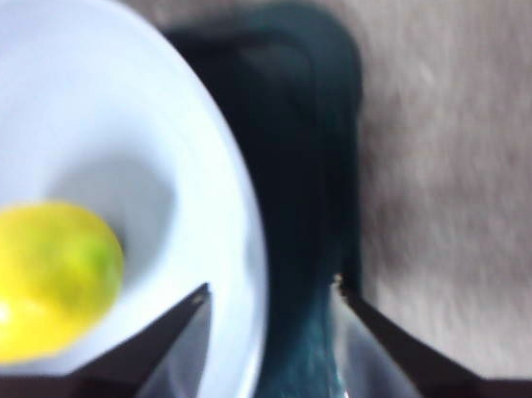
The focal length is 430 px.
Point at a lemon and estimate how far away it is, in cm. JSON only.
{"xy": [35, 280], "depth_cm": 13.0}
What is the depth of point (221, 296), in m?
0.16
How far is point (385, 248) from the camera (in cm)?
14.1
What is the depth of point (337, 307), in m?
0.12
